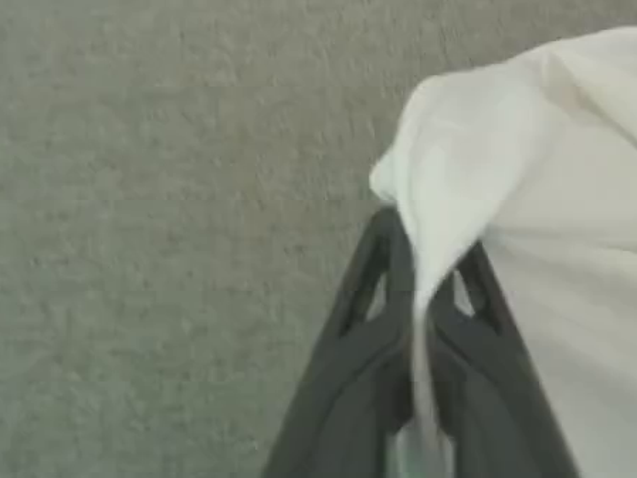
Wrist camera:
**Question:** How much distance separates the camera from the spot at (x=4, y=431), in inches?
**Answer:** 7.5 inches

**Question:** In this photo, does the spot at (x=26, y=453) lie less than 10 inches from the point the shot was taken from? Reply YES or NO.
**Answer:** YES

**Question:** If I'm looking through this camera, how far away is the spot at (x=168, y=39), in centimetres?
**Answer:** 24.6 centimetres

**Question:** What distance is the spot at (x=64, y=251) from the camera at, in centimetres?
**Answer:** 21.1 centimetres

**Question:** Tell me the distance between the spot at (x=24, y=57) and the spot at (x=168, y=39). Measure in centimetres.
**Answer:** 4.7 centimetres

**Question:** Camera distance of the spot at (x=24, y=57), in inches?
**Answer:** 9.8 inches

